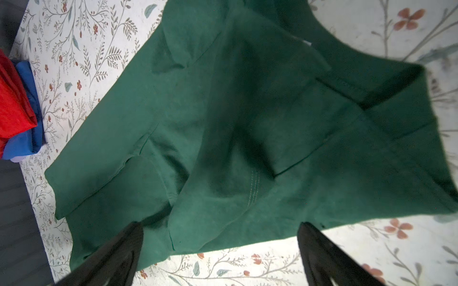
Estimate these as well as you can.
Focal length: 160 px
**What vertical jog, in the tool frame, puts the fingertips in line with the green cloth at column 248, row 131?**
up: 2.8 centimetres

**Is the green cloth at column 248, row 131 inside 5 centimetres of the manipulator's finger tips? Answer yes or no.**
no

